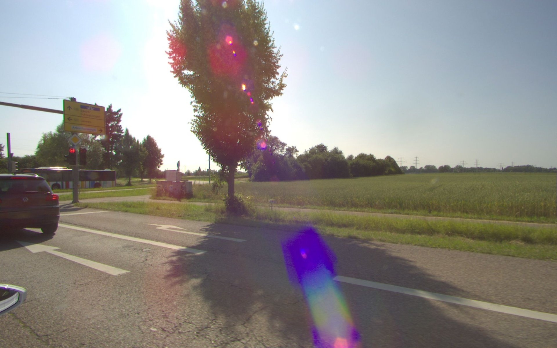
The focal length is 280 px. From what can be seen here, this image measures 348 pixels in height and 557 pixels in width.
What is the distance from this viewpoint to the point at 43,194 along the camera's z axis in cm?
757

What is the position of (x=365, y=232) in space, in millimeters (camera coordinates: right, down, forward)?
(2737, 1602, 8939)

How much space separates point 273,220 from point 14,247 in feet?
25.4

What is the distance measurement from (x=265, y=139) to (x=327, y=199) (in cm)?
531

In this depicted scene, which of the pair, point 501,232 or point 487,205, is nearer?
point 501,232

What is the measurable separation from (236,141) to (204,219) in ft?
11.6

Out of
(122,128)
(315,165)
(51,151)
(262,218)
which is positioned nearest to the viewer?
(262,218)

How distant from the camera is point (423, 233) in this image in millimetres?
8999

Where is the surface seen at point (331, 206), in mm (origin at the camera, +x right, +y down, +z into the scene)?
(2888, 1428, 15717)

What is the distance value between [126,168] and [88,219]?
5752cm

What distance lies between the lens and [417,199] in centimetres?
1440

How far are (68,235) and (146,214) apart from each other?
4.94 m

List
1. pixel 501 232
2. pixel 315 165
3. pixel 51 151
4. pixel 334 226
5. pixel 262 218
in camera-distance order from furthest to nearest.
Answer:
pixel 315 165 → pixel 51 151 → pixel 262 218 → pixel 334 226 → pixel 501 232

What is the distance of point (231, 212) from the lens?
12829 millimetres

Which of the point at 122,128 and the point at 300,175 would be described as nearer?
the point at 300,175

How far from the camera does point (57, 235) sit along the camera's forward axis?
7.86 metres

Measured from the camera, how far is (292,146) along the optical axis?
2159 inches

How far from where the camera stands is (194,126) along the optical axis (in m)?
12.9

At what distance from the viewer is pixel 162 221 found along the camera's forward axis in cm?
1064

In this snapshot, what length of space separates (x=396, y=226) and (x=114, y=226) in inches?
364

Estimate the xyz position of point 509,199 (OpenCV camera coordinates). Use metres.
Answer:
(9.92, 0.83, 12.24)

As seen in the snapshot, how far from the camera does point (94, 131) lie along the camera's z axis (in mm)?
20012

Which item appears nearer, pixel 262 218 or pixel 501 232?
pixel 501 232
